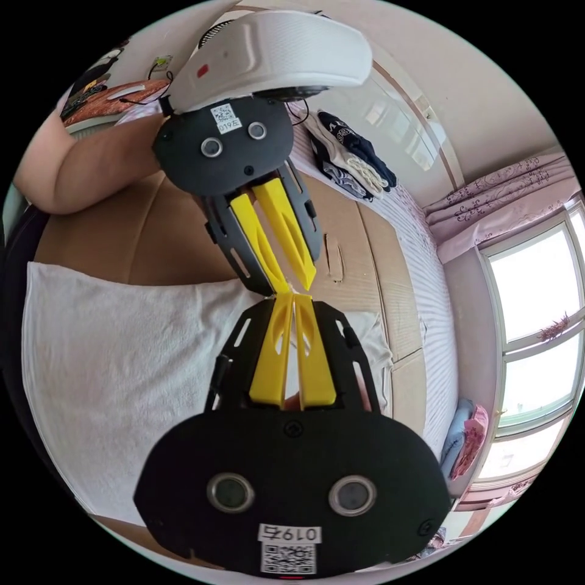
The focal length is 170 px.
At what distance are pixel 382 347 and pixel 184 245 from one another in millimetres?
563

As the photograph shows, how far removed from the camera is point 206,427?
0.04 meters

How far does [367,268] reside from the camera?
53.8cm

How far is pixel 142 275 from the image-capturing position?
21.2cm

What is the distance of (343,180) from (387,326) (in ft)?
2.01

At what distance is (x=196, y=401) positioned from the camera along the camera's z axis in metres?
0.21

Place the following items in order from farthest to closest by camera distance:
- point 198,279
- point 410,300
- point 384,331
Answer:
point 410,300 → point 384,331 → point 198,279

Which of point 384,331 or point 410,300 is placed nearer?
point 384,331

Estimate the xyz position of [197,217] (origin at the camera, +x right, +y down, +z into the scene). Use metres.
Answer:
(-0.177, -0.161, 0.282)

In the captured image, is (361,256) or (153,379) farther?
(361,256)

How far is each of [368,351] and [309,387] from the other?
432 millimetres

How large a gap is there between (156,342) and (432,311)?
1393mm

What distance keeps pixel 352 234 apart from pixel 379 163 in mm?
433

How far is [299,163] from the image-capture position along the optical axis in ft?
1.70

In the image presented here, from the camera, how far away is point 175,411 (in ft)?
0.62

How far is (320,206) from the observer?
0.49 m

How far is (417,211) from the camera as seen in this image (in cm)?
135.8

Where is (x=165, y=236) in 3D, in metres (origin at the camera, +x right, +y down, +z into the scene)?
(-0.217, -0.113, 0.242)

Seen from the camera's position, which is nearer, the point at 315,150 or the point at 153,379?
the point at 153,379

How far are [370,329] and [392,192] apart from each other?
4.079 ft

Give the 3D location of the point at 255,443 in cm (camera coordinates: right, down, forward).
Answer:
(-1.0, 4.3, 4.1)

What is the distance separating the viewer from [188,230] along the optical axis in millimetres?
267

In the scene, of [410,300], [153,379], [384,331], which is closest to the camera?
[153,379]
